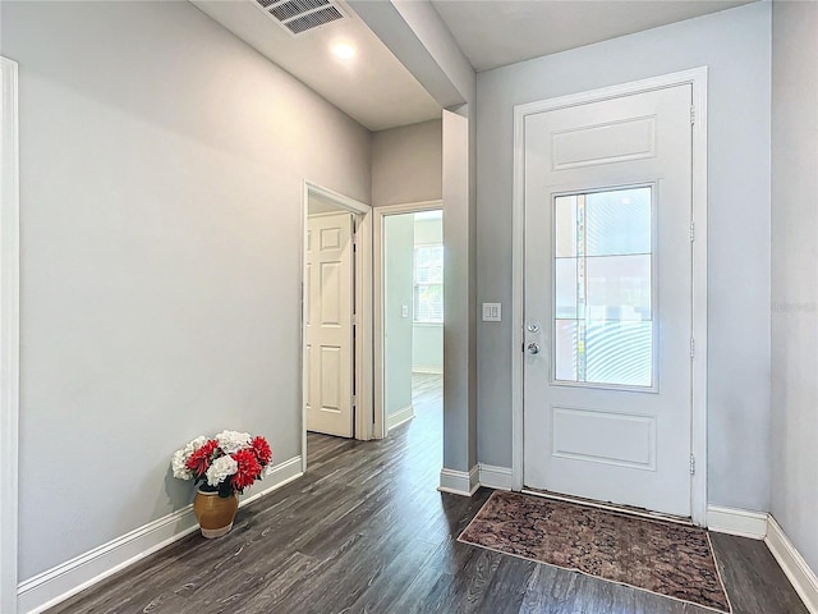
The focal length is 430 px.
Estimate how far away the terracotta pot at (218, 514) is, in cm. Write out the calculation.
Opposite edges: (213, 492), (213, 538)
True span: about 24.2 cm
Span in the image = 538 - 492 = 46 px
Distance = focal length * true span / span in the image = 430 * 24.2 / 46 = 226.2 cm
